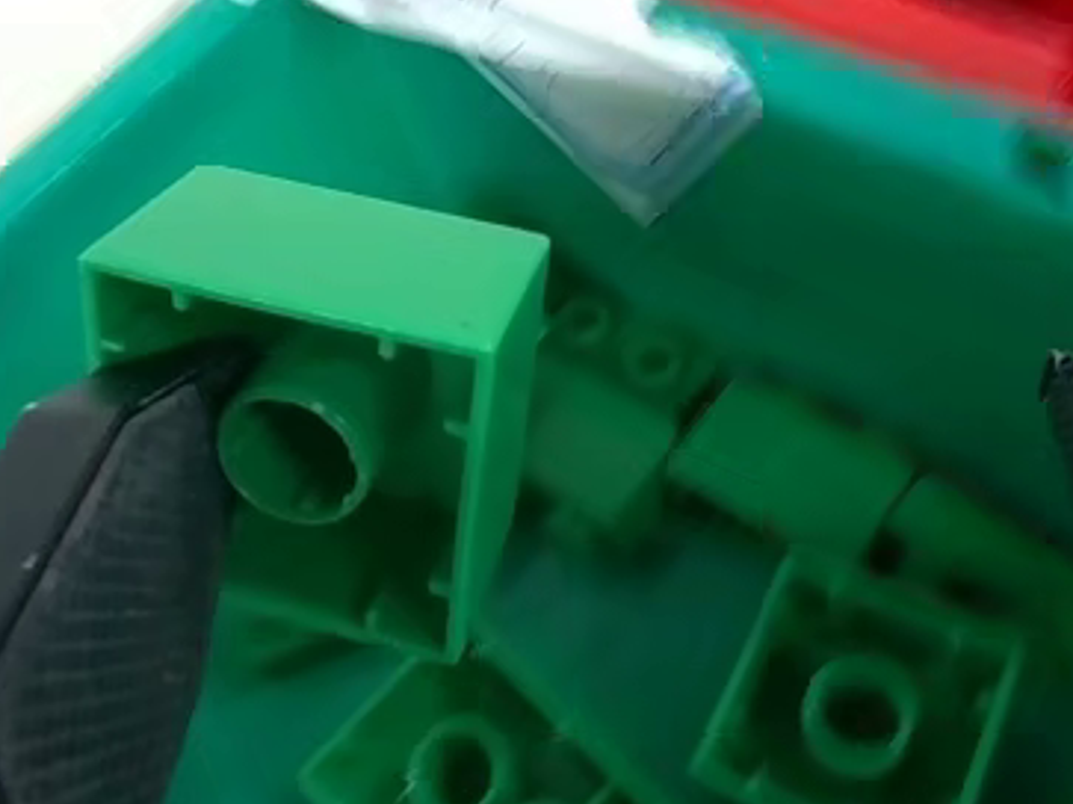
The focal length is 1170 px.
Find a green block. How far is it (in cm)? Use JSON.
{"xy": [373, 433], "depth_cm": 9.5}
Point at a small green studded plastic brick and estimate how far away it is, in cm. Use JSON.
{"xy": [858, 722], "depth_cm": 14.1}
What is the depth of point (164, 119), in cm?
16.4
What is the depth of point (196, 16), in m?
0.170
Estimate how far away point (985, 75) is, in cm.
12.4
